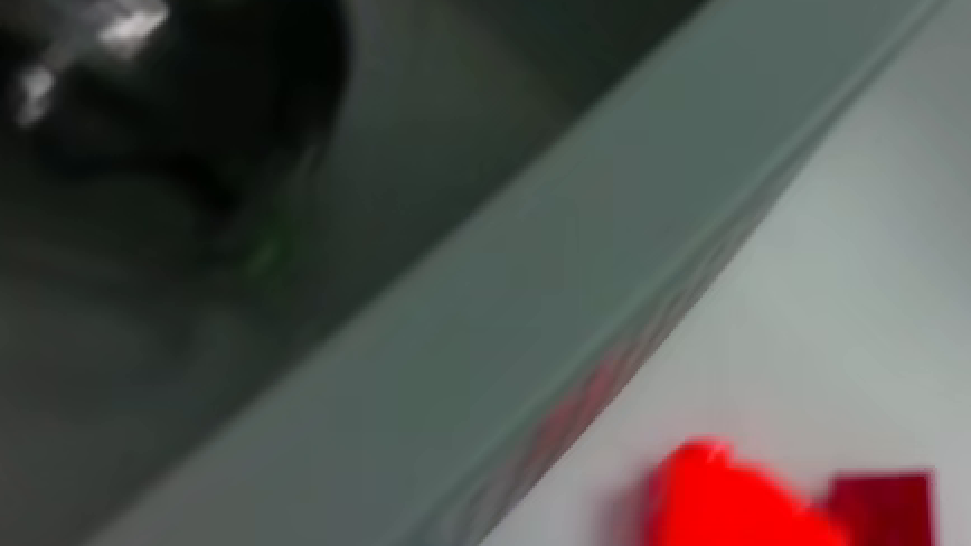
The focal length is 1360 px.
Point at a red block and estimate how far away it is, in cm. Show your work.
Position in the image: (737, 529)
Edges: (644, 506), (850, 538)
Apparent size = sqrt((850 - 644)^2 + (538 - 506)^2) = 208 px
Actual size ≈ 3.4 cm
Depth = focal length * actual size / apparent size = 1360 * 3.4 / 208 = 22.2 cm
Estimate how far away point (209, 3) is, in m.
0.175
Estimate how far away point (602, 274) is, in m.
0.075
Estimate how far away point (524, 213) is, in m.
0.075
